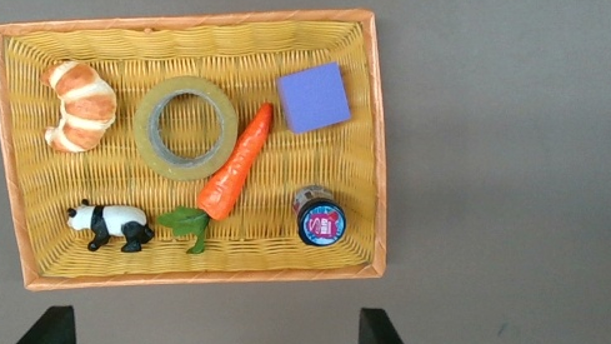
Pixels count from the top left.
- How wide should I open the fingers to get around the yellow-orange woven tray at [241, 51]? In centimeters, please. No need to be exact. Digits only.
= 28
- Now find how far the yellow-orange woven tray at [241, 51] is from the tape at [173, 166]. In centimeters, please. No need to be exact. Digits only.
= 15
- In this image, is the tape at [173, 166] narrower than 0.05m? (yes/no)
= No.
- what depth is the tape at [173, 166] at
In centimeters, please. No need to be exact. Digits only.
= 52
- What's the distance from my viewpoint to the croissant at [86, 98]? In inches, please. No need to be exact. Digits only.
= 20
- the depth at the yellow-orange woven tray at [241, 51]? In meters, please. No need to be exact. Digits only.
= 0.54
